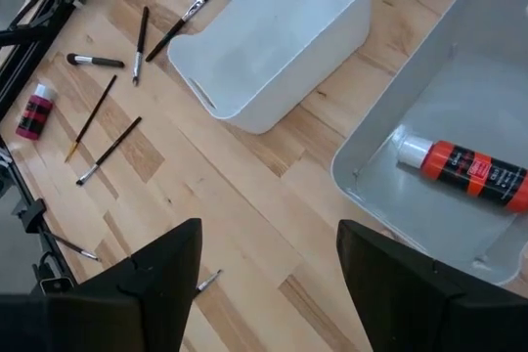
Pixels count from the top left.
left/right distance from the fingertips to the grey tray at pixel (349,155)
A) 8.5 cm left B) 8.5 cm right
B
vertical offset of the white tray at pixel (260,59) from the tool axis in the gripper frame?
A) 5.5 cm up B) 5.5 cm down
A
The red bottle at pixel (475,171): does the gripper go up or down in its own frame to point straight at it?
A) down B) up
A
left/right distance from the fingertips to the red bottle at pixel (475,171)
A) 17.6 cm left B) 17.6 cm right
B
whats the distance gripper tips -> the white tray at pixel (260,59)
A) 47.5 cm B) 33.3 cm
B
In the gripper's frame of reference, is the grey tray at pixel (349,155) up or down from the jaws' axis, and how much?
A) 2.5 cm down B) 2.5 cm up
A
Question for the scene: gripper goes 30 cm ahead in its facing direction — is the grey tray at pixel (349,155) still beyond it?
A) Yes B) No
B
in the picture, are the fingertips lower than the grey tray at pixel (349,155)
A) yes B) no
A
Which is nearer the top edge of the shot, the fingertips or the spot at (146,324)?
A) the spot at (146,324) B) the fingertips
B
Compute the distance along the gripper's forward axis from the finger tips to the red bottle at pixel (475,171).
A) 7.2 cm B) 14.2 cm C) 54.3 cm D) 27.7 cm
B
